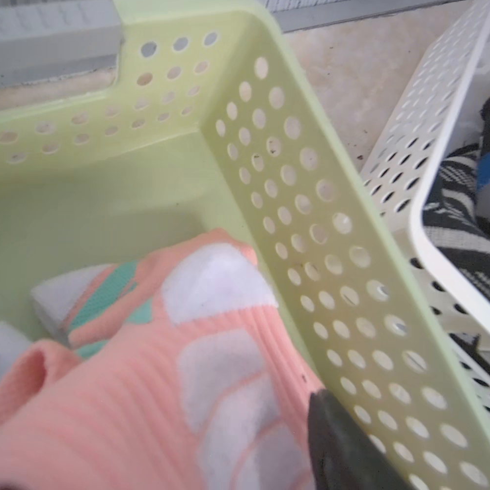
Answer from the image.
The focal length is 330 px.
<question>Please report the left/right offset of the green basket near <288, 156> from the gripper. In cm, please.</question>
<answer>right: 3.6 centimeters</answer>
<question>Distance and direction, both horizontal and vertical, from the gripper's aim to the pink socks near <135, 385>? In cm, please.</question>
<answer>left: 2.1 centimeters and up: 0.9 centimeters</answer>
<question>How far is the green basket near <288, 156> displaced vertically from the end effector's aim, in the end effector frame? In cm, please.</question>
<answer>up: 4.1 centimeters</answer>
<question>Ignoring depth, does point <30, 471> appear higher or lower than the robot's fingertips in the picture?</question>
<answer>lower</answer>
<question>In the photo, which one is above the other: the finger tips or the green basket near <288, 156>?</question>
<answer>the green basket near <288, 156></answer>
